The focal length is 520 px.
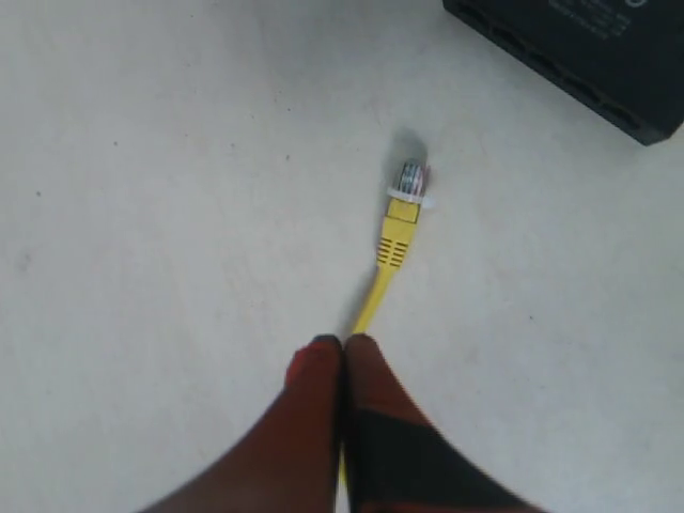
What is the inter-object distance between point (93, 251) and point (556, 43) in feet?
0.650

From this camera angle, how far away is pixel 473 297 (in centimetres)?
18.8

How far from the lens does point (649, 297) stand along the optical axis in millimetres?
173

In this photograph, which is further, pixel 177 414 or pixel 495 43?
pixel 177 414

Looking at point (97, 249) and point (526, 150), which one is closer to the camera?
point (526, 150)

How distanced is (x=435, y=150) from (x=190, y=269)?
11.0cm

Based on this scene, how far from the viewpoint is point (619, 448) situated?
177mm

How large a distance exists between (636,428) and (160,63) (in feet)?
0.731

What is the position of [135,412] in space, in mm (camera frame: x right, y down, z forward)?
(-88, 77, 229)

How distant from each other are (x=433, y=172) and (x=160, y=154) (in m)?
0.114

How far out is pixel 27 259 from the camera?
9.55 inches

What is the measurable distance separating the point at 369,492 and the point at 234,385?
0.534ft

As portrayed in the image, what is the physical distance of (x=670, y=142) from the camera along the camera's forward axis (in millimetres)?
169

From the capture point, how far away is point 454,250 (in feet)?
0.620

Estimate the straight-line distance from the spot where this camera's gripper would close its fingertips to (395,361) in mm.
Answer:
81

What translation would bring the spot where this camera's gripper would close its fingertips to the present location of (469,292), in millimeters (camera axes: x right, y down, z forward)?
(45, -11, 69)

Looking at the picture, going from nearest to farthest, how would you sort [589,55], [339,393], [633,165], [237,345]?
[339,393], [589,55], [633,165], [237,345]

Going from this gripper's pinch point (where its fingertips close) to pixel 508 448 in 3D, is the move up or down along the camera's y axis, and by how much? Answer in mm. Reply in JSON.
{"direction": "down", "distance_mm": 44}

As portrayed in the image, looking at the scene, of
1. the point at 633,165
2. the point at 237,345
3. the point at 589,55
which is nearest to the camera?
the point at 589,55

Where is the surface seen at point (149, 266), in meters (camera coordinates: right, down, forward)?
(-0.081, 0.014, 0.225)

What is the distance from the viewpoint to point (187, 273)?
219 millimetres

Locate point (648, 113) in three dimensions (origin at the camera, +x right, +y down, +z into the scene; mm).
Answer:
(88, -34, 151)

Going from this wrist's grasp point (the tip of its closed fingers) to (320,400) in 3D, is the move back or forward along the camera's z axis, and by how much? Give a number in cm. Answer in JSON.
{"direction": "back", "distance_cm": 3.3}

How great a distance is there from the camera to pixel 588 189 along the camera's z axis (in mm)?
176

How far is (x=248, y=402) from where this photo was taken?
0.214m

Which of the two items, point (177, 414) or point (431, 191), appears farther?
point (177, 414)

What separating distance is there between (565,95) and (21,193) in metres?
0.231
